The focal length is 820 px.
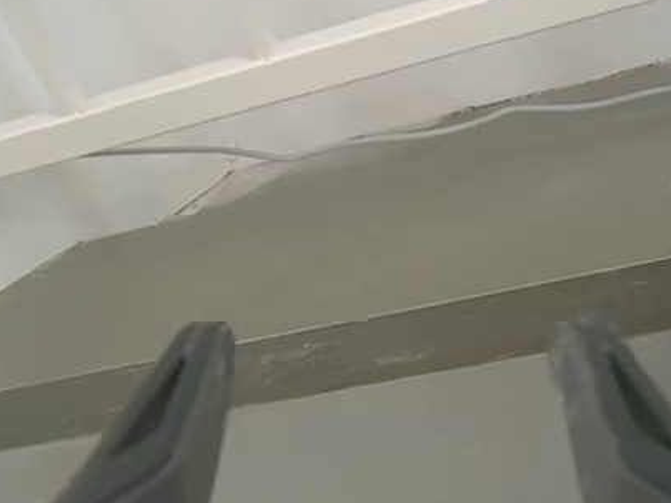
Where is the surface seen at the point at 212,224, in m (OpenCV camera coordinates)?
(-0.127, -0.029, 0.873)

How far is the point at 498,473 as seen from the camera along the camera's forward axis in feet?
1.867

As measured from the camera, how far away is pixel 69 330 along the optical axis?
79.6 centimetres

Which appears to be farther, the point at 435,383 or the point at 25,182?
the point at 25,182

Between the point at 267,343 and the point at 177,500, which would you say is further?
the point at 267,343

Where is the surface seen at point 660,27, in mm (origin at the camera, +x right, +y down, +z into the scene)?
(328, -225, 812)

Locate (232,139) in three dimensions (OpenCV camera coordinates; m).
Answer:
(-0.116, -0.131, 0.964)

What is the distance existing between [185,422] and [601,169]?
2.190ft

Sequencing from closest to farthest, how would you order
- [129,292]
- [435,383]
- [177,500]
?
[177,500], [435,383], [129,292]

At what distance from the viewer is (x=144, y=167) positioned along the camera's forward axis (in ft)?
3.205

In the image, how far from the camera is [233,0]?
0.659m

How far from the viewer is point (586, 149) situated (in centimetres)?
73.6

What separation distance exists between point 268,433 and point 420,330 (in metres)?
0.157

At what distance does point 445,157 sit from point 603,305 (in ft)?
0.850

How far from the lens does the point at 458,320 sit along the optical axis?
640 mm

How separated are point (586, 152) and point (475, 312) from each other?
0.206 m

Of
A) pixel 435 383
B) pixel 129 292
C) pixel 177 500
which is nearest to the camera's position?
pixel 177 500

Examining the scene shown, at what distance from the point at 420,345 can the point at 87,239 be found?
0.472 m

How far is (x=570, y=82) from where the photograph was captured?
86.5 cm

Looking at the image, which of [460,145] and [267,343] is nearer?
[267,343]

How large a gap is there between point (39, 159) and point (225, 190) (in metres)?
0.232

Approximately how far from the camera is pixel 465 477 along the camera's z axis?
57.7cm

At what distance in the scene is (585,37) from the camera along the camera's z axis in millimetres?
835
